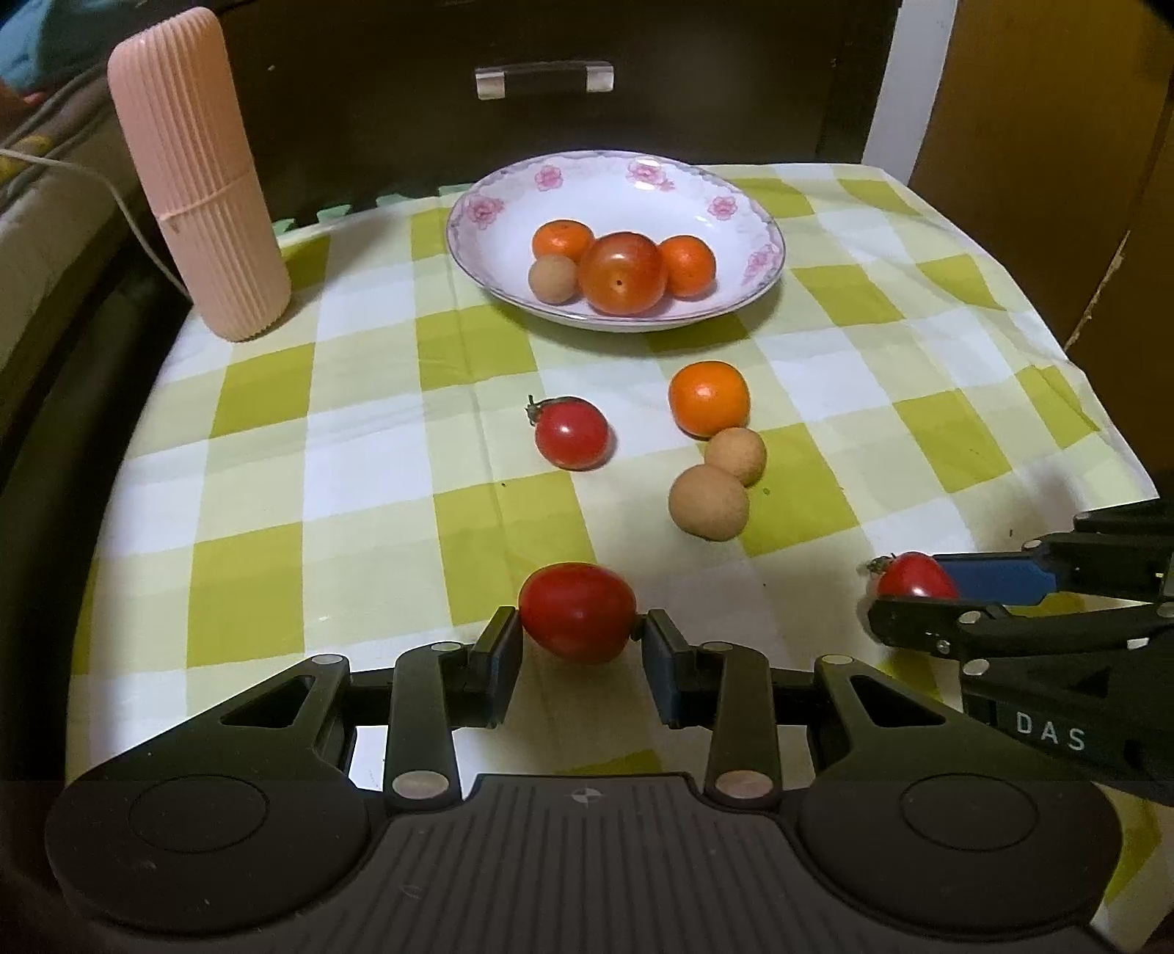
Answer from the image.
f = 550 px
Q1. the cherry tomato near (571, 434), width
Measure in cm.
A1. That'd be about 3.1 centimeters.

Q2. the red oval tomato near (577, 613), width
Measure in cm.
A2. That'd be about 3.3 centimeters.

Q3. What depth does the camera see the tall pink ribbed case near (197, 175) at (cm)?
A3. Approximately 17.2 centimeters.

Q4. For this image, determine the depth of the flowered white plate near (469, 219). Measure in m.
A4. Estimated at 0.277 meters.

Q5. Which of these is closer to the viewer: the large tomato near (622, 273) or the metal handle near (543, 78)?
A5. The closer one is the large tomato.

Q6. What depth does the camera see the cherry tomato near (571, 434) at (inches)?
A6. I'd estimate 8.2 inches.

